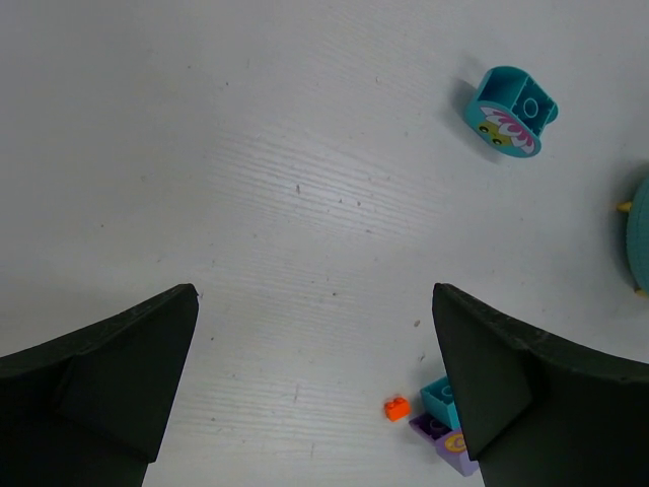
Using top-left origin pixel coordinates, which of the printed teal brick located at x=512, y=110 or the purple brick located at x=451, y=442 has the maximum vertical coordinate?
the purple brick

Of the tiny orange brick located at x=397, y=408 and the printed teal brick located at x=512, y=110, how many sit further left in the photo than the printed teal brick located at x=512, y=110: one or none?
one

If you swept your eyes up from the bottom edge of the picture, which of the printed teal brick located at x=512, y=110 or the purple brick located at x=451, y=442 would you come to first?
the purple brick

